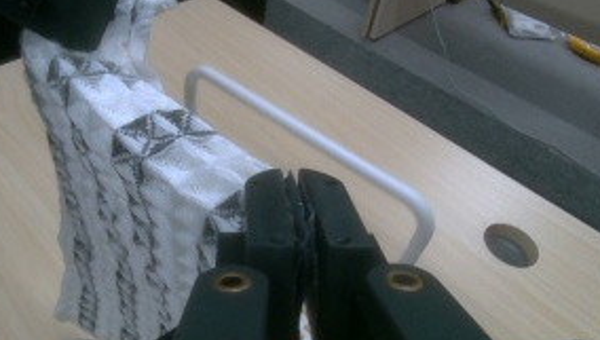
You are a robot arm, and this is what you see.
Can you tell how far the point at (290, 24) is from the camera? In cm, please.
191.4 centimetres.
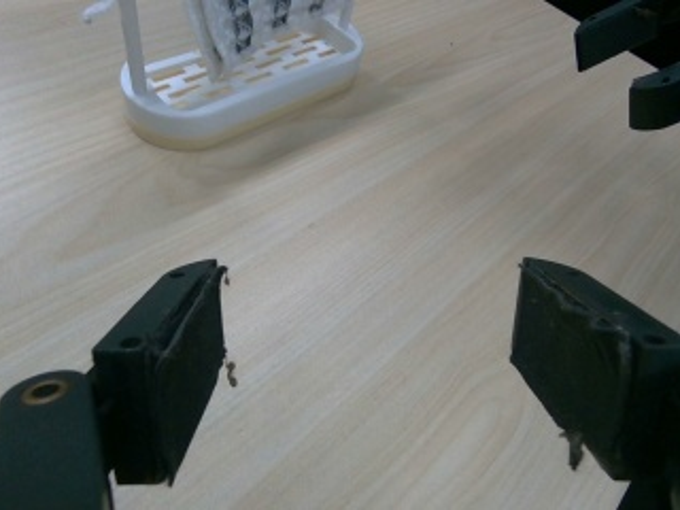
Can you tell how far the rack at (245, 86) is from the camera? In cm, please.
28.7 centimetres.
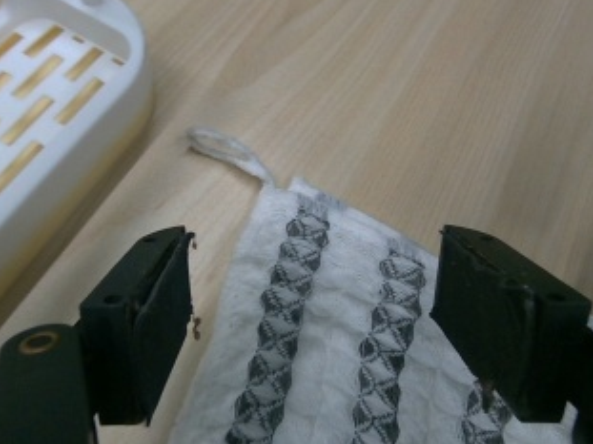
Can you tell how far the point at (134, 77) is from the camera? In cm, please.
13.2 centimetres.
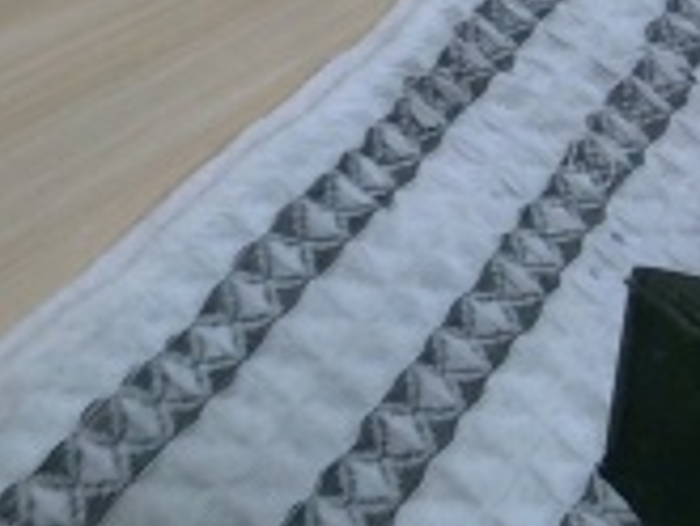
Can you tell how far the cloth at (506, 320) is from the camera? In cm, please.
18.4 centimetres.
